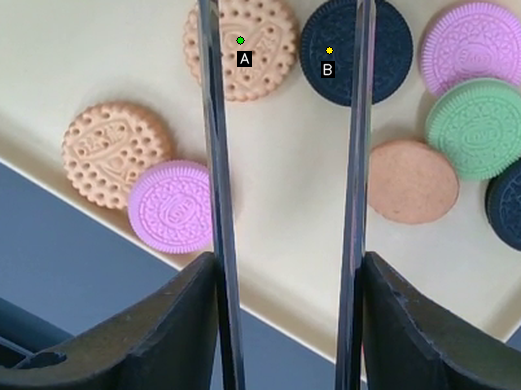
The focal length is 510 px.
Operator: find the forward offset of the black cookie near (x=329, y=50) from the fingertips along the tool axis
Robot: roughly 9.6 centimetres
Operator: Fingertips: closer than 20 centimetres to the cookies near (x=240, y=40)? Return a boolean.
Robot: true
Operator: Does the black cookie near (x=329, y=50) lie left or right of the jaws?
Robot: right
